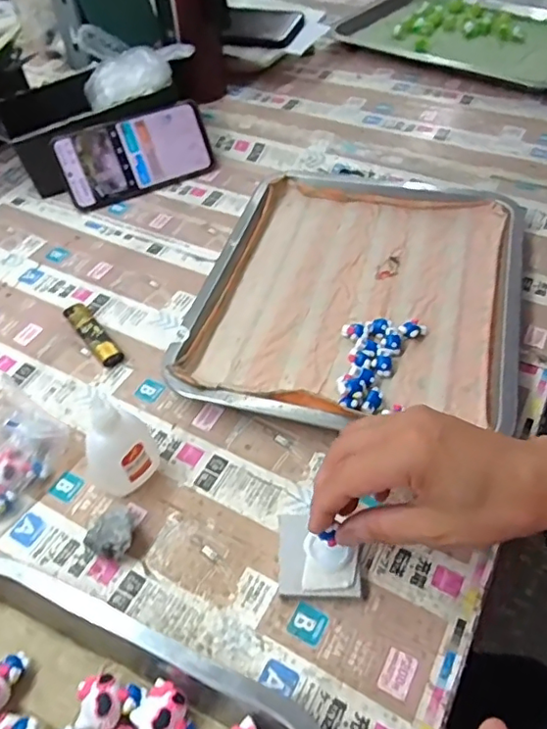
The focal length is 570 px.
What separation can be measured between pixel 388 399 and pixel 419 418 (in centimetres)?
13.6

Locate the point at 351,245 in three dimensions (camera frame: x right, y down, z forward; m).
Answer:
(0.074, -0.114, 0.545)

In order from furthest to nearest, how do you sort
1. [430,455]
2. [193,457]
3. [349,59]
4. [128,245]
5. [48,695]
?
1. [349,59]
2. [128,245]
3. [193,457]
4. [48,695]
5. [430,455]

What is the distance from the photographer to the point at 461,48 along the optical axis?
2.408 feet

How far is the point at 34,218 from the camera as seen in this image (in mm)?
602

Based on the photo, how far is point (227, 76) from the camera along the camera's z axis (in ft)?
2.291

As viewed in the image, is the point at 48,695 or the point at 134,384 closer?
the point at 48,695

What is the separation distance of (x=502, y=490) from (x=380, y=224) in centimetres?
34.6

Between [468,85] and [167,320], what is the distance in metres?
0.455

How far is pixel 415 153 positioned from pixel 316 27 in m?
0.245

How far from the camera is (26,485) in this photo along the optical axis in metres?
0.391

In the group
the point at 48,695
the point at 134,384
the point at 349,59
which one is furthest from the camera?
the point at 349,59

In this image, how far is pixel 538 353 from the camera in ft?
1.476

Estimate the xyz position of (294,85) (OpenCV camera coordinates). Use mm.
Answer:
(26, -346, 708)

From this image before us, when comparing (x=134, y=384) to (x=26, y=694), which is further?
(x=134, y=384)

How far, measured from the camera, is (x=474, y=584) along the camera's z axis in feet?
1.122

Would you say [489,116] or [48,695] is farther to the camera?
[489,116]

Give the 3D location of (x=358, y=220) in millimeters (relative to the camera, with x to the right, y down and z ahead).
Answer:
(84, -142, 565)

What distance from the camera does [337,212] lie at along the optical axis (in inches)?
22.75

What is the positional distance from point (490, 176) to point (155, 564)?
0.471m

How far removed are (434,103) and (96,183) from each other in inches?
15.39

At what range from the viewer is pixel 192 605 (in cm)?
34.3

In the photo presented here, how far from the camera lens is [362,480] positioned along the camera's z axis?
0.295 m
